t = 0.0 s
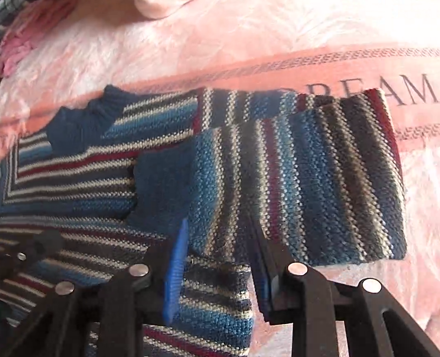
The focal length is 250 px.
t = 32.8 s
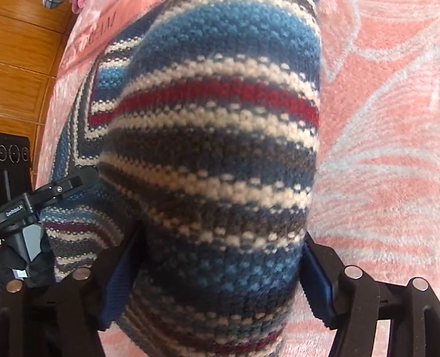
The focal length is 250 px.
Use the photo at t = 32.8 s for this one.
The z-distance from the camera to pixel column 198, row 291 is 3.4 inches.
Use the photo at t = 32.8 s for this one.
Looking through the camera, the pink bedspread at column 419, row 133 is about 3.5 inches away.
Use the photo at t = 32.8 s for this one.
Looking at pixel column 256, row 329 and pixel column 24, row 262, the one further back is pixel column 24, row 262.
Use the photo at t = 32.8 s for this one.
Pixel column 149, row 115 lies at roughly 4.0 inches from the camera.
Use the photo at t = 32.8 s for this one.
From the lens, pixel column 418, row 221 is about 3.5 inches away.
